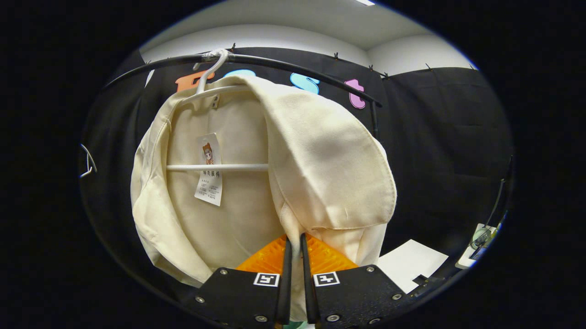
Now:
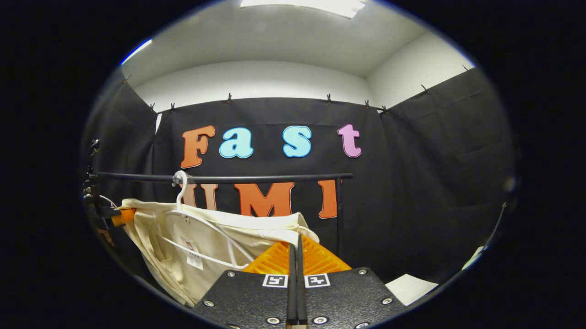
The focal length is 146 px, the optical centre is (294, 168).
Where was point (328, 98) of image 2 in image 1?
[335, 55]
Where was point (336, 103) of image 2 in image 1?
[343, 61]
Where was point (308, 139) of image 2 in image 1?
[316, 84]
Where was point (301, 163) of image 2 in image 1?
hidden
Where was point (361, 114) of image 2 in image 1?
[365, 75]
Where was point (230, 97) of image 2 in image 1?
[235, 46]
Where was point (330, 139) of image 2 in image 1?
[337, 88]
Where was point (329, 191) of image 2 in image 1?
hidden
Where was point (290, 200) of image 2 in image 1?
hidden
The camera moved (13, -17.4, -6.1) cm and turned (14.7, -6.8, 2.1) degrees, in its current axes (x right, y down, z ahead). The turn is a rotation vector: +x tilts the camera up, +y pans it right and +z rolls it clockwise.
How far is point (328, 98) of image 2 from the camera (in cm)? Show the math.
Same point in image 1: (335, 55)
Lens distortion: too large to triangulate
Estimated depth ≈ 114.0 cm
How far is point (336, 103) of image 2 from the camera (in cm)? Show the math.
Same point in image 1: (343, 61)
Lens distortion: too large to triangulate
Estimated depth ≈ 113.1 cm
